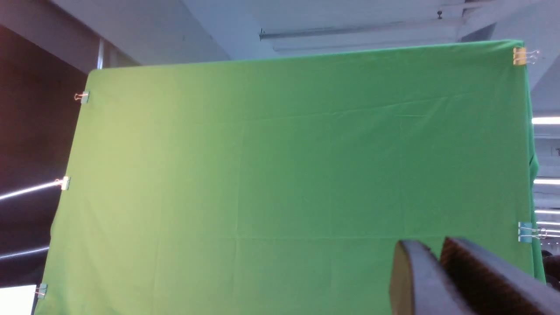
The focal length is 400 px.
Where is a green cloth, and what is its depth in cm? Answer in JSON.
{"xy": [284, 174], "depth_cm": 64.9}
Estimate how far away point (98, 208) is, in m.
0.73
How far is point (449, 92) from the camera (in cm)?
60.9
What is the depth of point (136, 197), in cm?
71.3
